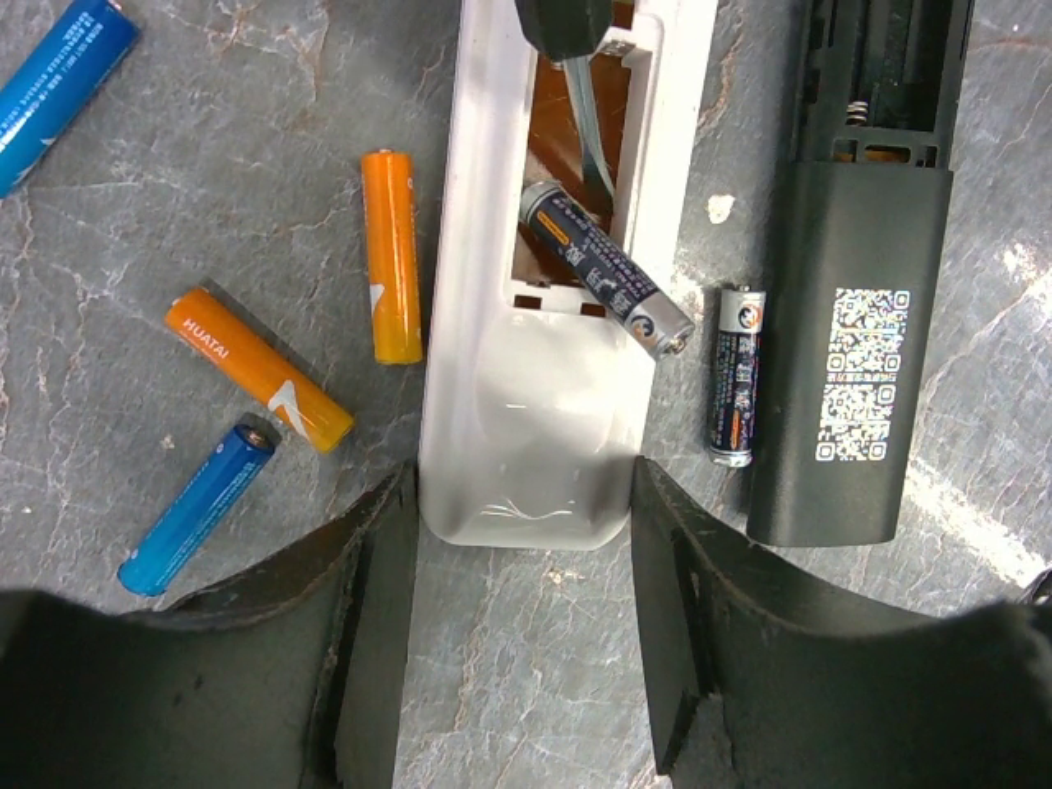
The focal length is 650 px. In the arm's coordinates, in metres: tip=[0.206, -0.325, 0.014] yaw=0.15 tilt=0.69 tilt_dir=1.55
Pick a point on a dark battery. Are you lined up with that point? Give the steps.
Dark battery: at (732, 419)
Going straight down, the gripper lands at: (526, 480)
Error right in the image ≈ 0.048 m
Error up in the image ≈ 0.012 m
Image right, in the arm's axes = (cos(yaw), sin(yaw)) = (cos(0.15), sin(0.15)) = (0.989, 0.149)
Image up, in the arm's axes = (-sin(yaw), cos(yaw)) = (-0.149, 0.989)
Move = error right * image right + error up * image up = 0.048 * (0.989, 0.149) + 0.012 * (-0.149, 0.989) = (0.046, 0.019) m
Goal = tip + move = (0.206, -0.325) + (0.046, 0.019) = (0.252, -0.306) m
Length of the move = sqrt(0.046^2 + 0.019^2) = 0.050 m
Lined up (within 0.02 m)? 0.050 >= 0.02, so no
